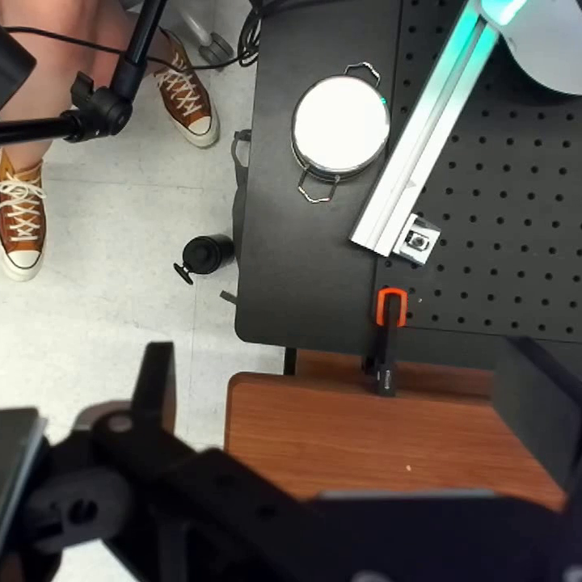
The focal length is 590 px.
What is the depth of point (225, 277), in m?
1.472
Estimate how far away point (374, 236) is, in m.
0.570
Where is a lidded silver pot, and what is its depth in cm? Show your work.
Position in the image: (340, 124)
Endpoints: (303, 93), (368, 165)
Size in the image = sqrt((368 - 303)**2 + (165 - 93)**2) = 97 px
True size ~ 8.6 cm
Depth = focal length * true size / size in the image = 590 * 8.6 / 97 = 52.3 cm
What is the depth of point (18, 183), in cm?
108.6
